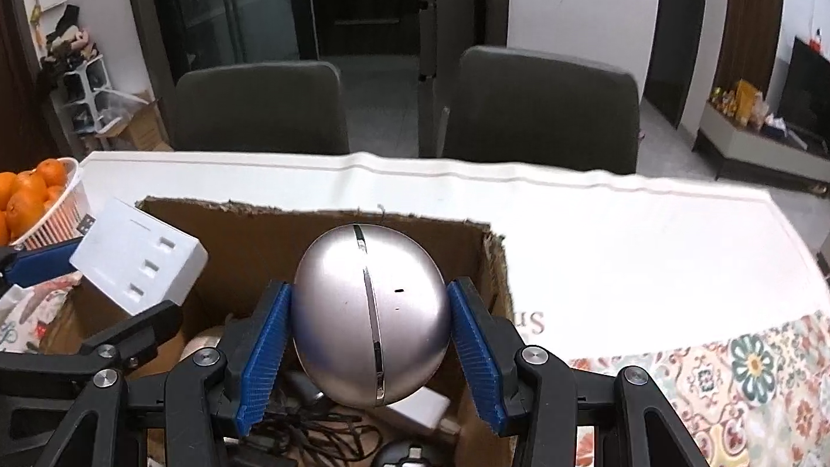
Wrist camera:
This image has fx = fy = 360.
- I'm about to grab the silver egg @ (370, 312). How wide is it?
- approx. 4.8 cm
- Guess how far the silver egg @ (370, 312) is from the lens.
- approx. 9.8 cm
